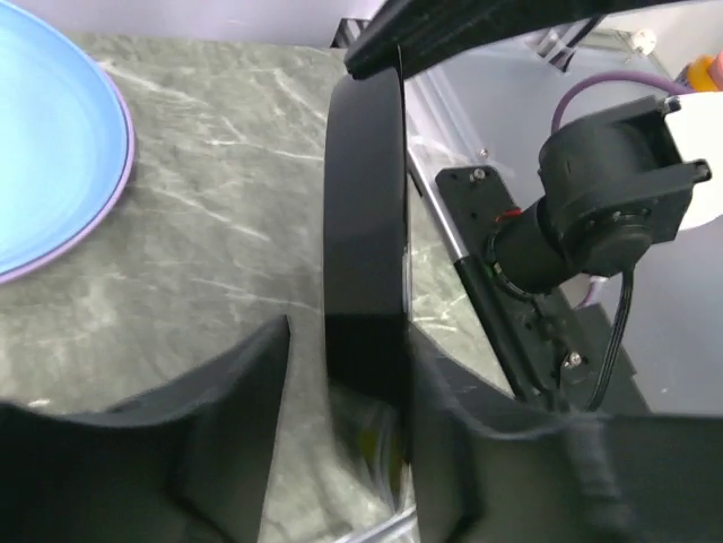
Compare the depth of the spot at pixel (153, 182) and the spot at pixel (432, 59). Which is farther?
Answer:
spot at pixel (153, 182)
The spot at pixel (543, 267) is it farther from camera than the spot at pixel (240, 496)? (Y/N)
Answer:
Y
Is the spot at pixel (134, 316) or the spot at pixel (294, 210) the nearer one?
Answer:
spot at pixel (134, 316)
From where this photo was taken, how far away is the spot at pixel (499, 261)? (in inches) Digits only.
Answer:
13.6
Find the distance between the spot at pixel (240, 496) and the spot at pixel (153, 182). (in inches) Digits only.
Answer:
9.7
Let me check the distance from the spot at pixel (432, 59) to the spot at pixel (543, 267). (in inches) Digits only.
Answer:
8.8
